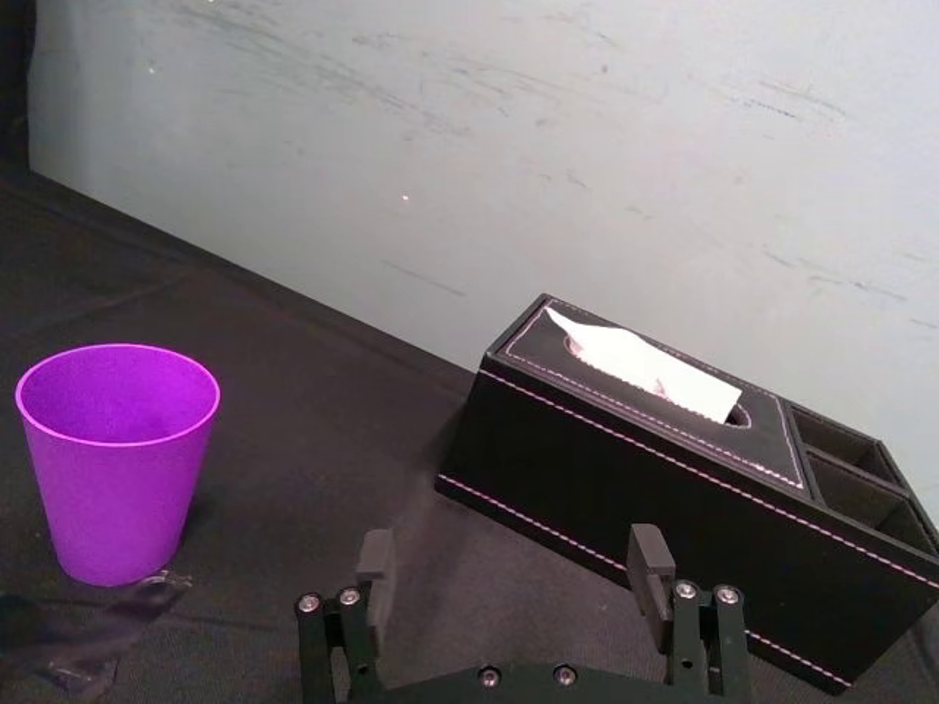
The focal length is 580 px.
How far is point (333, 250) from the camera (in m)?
0.78
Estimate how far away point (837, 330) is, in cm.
62.3
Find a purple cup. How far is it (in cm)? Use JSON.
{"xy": [115, 414], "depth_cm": 23.9}
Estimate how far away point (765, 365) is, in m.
0.66
